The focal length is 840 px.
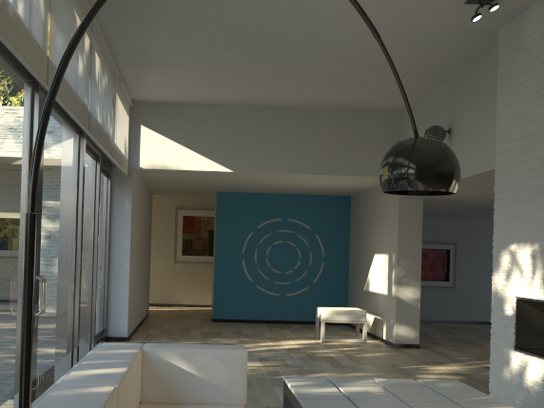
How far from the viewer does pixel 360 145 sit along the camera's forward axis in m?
11.0

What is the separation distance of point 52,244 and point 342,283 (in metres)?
9.10

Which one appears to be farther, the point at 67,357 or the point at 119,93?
the point at 119,93

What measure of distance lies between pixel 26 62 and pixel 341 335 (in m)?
8.34

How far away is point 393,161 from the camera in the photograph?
115 inches

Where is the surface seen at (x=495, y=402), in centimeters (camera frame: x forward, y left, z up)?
(499, -132, -118)

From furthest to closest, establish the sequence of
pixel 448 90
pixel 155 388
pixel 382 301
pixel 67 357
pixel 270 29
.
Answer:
pixel 382 301
pixel 448 90
pixel 270 29
pixel 155 388
pixel 67 357

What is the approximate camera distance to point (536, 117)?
618cm

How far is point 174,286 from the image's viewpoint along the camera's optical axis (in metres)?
17.9

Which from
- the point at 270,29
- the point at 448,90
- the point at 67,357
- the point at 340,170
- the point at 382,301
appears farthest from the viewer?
the point at 382,301

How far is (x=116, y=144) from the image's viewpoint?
9135 millimetres

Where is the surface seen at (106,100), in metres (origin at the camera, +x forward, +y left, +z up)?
(8.11, 1.59, 1.00)

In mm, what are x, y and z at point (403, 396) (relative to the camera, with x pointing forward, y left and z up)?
(5112, -800, -1169)

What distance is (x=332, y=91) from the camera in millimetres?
9829

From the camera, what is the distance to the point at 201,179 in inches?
472

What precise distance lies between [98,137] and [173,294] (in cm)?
1064

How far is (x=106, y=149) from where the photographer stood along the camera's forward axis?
814cm

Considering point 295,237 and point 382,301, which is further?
point 295,237

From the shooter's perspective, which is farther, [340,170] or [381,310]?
[381,310]

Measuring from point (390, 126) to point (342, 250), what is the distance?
3.79 m

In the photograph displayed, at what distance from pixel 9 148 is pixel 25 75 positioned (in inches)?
21.0

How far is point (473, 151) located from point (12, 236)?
494cm

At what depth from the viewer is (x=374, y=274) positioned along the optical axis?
40.3 feet
